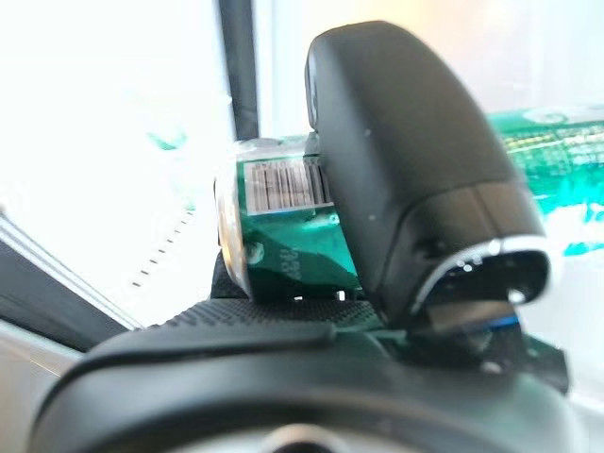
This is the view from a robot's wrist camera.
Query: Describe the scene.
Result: A green can with a barcode lies on its side behind a dark gripper finger. More shiny green packaging is visible at the right edge. The background is very bright and washed out, with a dark vertical strip near the top.
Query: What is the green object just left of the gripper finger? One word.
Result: Can
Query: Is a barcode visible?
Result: Yes, on the green item.
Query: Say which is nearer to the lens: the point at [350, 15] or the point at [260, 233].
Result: The point at [260, 233].
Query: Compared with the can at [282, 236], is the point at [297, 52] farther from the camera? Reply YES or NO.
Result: YES.
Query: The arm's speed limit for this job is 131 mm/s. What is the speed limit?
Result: 131 mm/s
